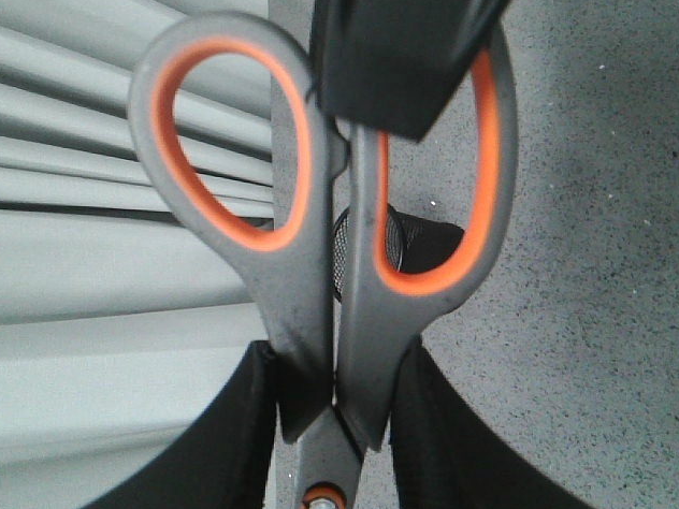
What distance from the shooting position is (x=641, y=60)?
35.8cm

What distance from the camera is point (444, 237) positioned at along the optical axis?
0.393 meters

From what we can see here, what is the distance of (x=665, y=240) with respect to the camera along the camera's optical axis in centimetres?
33.4

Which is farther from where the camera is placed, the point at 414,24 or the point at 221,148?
the point at 221,148

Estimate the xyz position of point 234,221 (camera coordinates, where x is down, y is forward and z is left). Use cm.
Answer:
(-0.6, 10.0, 2.0)

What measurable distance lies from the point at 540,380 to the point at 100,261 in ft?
1.435

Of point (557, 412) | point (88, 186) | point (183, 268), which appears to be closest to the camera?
point (557, 412)

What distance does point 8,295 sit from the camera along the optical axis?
1.630ft

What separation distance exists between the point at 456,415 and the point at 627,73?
36.4cm

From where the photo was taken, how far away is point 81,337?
49.7cm

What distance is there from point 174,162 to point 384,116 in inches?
1.52

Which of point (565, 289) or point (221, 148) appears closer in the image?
point (565, 289)

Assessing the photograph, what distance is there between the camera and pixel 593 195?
0.371m

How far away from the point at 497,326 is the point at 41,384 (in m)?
0.386

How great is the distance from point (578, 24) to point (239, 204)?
42.1 centimetres

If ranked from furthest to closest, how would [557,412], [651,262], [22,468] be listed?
[22,468] → [557,412] → [651,262]

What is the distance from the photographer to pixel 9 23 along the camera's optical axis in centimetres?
54.7

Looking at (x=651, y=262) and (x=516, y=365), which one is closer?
(x=651, y=262)

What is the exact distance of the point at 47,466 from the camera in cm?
49.2

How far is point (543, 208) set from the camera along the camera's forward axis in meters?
0.398

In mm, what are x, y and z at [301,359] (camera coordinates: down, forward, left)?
(21, 106, 8)

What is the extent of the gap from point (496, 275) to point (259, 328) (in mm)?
310

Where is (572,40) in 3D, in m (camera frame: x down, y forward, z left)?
(-0.162, 0.398, -0.176)
